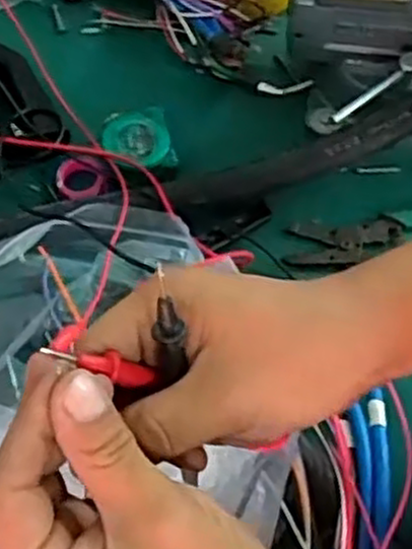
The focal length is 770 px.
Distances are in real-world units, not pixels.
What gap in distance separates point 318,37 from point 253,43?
0.102 meters

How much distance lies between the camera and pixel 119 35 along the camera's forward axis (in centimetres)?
75.3

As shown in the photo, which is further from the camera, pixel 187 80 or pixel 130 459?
pixel 187 80

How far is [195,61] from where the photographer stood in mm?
678

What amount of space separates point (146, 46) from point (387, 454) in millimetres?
448

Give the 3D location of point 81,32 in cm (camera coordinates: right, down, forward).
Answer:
(-12.6, -24.4, 75.5)

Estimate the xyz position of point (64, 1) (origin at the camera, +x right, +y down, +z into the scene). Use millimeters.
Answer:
(-147, -284, 774)

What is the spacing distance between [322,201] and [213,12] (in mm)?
202

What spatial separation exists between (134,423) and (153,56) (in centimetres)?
52.6

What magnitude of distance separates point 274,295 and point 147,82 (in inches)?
18.59

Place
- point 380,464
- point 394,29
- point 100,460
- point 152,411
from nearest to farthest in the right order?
1. point 100,460
2. point 152,411
3. point 380,464
4. point 394,29

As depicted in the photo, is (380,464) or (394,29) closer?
(380,464)

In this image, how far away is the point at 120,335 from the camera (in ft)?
0.965

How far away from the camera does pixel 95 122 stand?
2.388 ft

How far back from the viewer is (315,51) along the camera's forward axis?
657 mm

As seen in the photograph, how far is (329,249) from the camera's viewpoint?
2.059ft

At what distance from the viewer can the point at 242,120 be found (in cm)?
70.7

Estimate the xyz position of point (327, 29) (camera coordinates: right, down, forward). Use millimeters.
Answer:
(101, -204, 634)

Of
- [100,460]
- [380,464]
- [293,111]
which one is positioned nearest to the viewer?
[100,460]

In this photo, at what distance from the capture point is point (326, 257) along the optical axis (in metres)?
0.627

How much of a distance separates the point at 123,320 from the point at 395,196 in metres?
0.412

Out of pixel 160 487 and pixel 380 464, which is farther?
pixel 380 464

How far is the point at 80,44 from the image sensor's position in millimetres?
748
